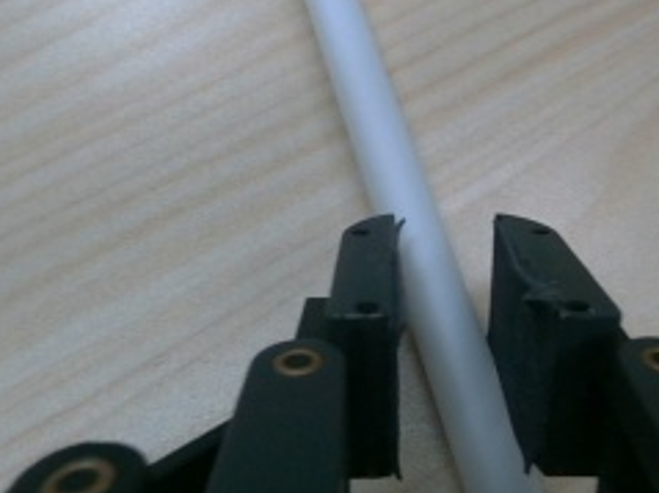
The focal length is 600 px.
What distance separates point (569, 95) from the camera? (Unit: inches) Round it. roughly 5in
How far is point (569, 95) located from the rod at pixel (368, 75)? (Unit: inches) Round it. roughly 2in
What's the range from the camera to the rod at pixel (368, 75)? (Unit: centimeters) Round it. roughly 13cm
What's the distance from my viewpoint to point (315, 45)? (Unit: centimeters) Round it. roughly 14cm
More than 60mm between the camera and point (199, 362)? yes
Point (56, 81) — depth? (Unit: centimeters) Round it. roughly 14cm
